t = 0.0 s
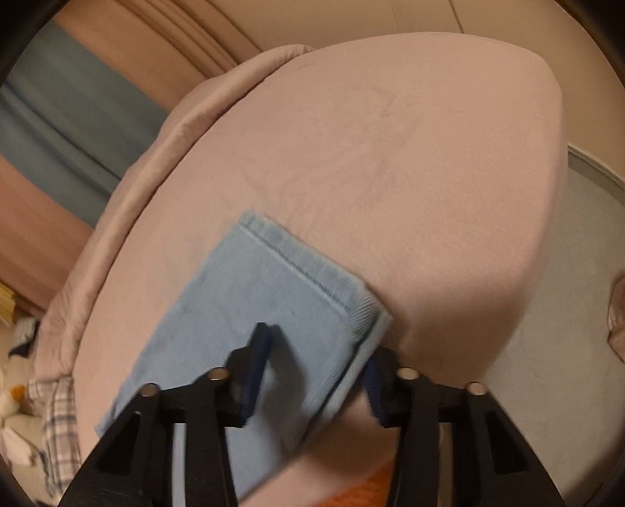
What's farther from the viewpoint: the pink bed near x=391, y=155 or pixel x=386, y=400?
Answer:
the pink bed near x=391, y=155
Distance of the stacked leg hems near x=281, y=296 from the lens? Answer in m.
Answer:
0.130 metres
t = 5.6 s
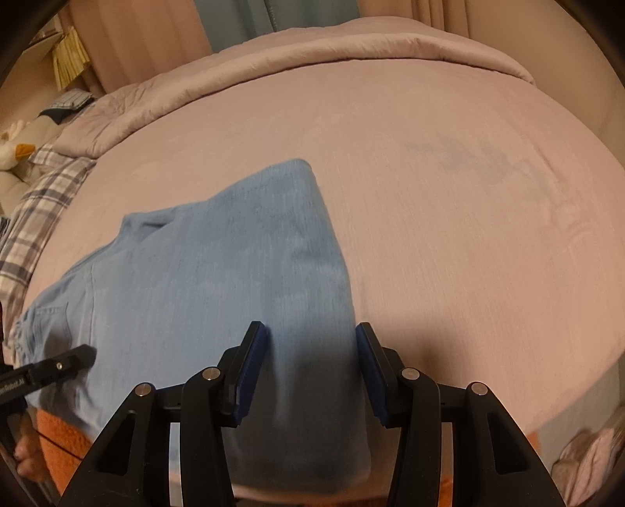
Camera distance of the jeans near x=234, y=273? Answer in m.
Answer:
0.139 metres
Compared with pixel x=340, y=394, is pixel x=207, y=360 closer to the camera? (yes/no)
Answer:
no
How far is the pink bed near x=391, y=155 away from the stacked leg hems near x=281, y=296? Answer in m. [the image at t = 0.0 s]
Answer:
0.111 metres
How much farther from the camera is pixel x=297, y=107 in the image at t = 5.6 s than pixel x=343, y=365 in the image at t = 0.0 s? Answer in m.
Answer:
0.197 metres
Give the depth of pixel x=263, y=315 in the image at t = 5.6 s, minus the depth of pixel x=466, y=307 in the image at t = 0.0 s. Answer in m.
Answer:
0.041 metres
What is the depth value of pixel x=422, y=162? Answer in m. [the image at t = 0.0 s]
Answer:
0.124 metres
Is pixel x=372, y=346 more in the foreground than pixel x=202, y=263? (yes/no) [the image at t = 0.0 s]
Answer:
yes
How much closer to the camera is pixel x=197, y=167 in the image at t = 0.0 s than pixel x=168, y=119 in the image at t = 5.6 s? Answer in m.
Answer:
0.131 metres
